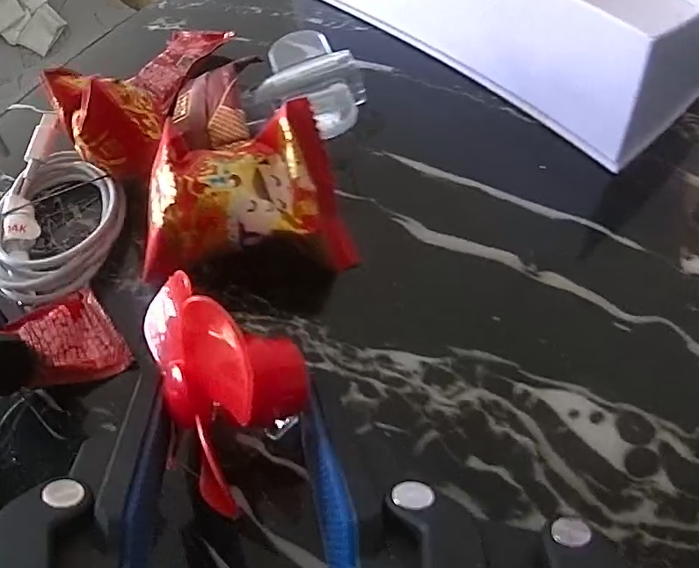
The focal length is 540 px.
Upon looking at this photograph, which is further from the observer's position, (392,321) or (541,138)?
(541,138)

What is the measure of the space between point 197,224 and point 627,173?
6.27 inches

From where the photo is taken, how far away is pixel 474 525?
76mm

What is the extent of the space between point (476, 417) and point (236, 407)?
6.5 cm

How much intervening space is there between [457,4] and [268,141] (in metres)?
0.113

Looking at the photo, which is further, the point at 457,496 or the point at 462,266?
the point at 462,266

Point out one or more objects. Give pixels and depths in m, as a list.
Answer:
- red plastic fan [214,358]: 0.107 m

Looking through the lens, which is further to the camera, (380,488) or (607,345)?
(607,345)

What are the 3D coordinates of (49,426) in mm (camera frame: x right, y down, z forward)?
(-83, 43, 133)

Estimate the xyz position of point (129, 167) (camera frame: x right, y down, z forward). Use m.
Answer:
(-0.073, -0.039, 0.167)

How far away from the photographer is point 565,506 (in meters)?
0.120

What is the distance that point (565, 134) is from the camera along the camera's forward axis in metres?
0.197

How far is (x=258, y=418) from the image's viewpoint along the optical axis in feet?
0.335

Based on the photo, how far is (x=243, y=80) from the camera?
23.1cm

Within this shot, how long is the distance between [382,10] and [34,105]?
0.186 m

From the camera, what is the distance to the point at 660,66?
0.158m

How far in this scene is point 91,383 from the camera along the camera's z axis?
142mm

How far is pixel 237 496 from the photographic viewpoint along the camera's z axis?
124 millimetres
